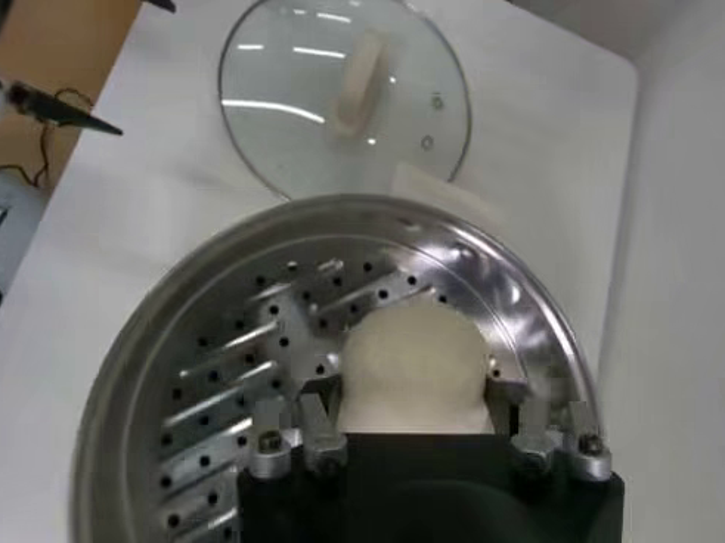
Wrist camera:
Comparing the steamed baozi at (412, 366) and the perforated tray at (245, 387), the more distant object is the perforated tray.
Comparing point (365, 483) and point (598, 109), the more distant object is point (598, 109).
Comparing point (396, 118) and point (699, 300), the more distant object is point (396, 118).
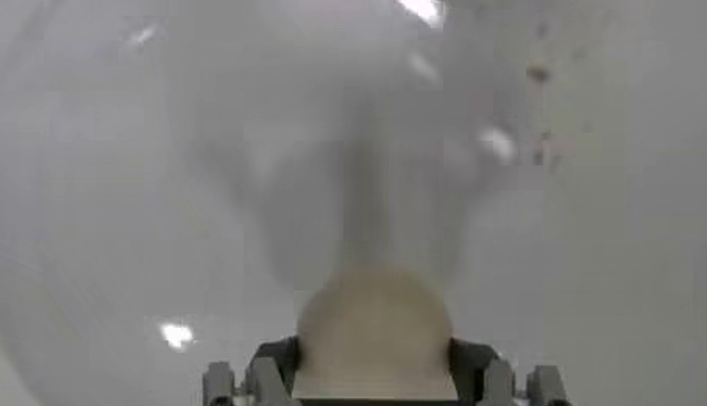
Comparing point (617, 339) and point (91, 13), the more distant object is point (617, 339).
